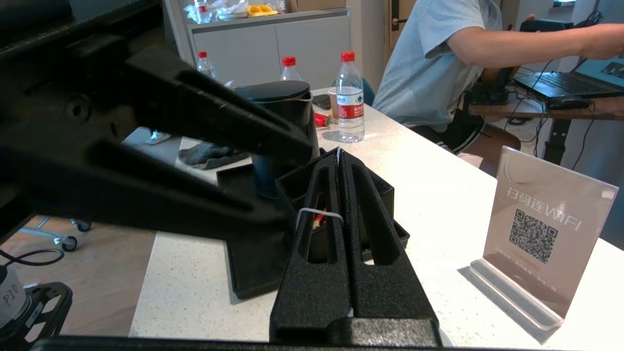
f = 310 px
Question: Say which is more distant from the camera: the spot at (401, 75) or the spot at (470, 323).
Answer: The spot at (401, 75)

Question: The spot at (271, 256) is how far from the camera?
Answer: About 44.2 cm

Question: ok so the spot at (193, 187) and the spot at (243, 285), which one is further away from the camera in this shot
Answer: The spot at (243, 285)

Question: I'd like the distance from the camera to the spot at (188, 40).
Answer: About 206.9 cm

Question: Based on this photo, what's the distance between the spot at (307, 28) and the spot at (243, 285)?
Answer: About 199.7 cm

